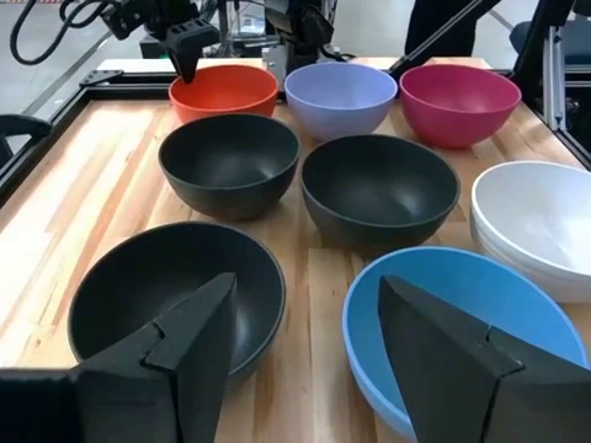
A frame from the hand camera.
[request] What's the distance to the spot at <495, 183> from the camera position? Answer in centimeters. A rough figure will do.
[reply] Approximately 40 cm.
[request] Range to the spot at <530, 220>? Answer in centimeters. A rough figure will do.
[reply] About 41 cm from the camera.
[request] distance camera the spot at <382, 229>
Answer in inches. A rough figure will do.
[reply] I'd say 13 in.
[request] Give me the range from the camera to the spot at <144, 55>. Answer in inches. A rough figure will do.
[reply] About 82 in.
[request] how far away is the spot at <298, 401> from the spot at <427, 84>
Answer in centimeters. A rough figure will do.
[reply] approx 49 cm
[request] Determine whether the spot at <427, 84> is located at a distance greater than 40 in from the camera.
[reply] no
